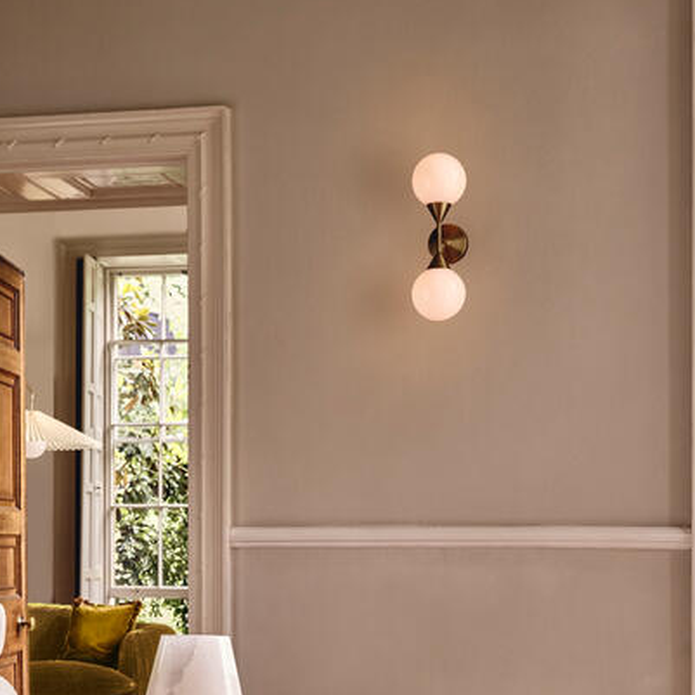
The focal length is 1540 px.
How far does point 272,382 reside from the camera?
453 cm

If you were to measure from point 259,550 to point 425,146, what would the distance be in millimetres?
1269

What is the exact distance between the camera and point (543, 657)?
426 cm

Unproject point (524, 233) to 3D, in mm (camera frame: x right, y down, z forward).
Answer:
(500, -324, 4351)

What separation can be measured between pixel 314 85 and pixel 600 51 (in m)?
0.84

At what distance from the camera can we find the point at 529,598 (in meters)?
4.28

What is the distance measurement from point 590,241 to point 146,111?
1393mm

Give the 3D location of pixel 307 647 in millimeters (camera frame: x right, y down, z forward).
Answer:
(-115, 864, 4459)

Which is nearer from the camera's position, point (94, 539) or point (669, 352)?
point (669, 352)

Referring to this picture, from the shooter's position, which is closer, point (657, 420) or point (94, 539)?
point (657, 420)

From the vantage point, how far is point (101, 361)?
30.9 feet

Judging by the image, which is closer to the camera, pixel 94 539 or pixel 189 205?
pixel 189 205

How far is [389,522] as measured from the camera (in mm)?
4417

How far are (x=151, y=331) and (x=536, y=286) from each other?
5380mm

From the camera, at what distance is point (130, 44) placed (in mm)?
4700

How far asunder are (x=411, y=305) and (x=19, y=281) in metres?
2.52

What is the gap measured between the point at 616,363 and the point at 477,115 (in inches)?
32.1

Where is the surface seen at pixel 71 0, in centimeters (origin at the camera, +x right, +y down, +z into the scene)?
(-85, -107, 476)

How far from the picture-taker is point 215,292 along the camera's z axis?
4560 mm

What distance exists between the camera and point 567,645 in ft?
13.9

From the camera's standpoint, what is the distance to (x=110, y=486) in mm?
9283
